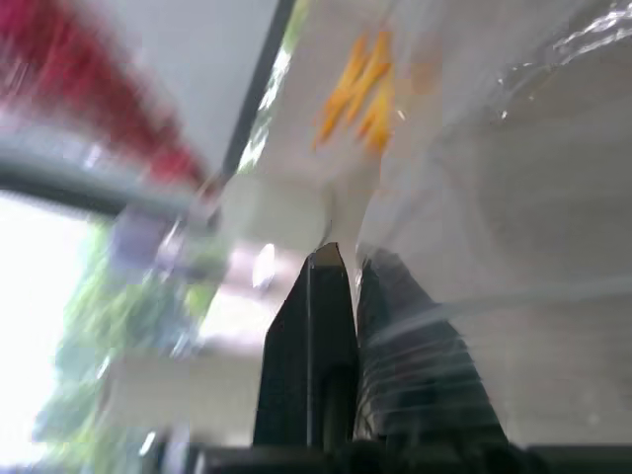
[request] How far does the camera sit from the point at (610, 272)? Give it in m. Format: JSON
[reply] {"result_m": 0.115}
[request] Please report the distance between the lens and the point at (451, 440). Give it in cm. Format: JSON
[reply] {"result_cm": 5.9}
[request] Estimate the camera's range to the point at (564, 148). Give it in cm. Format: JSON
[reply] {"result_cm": 12.9}
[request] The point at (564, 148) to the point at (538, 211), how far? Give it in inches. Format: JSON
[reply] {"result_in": 0.9}
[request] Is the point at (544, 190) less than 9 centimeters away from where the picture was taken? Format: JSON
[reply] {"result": false}
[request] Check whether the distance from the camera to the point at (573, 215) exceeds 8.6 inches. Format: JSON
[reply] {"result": false}
